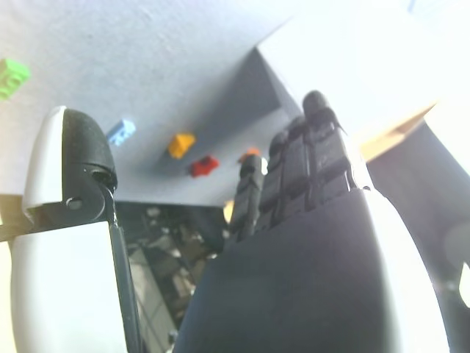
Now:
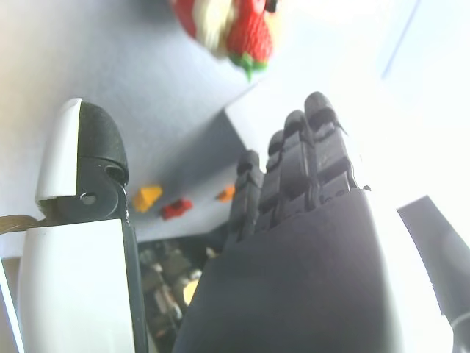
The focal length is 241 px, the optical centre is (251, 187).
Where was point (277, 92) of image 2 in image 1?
[308, 25]
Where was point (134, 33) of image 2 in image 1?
out of view
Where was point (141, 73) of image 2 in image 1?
out of view
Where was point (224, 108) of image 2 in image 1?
[257, 45]
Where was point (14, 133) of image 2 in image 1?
[86, 45]
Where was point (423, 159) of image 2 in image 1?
[450, 75]
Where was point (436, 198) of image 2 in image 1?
[460, 153]
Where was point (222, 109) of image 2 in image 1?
[255, 47]
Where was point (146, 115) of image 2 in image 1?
[191, 43]
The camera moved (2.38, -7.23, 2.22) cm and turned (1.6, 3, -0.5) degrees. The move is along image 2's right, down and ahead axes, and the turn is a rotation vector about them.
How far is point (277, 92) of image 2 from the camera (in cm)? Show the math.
In image 1: (308, 25)
Lens distortion: small
Without the rotation = (308, 25) rotated by (-1.6, -3, 0.5) degrees = (295, 37)
Parallax in y = 37 - 92 = -55 px
Pixels from centre = 37 - 187 = -150 px
Depth = (focal length × move down - pixels from centre × move ahead) / parallax = (241 × (-7.23) - (-150) × 2.22) / (-55) = (-1742.43 - (-333)) / (-55) = -1409.43 / (-55) = 25.6 cm
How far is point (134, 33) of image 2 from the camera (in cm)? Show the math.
In image 1: out of view, so can't triangulate
Depth ≈ 15.0 cm
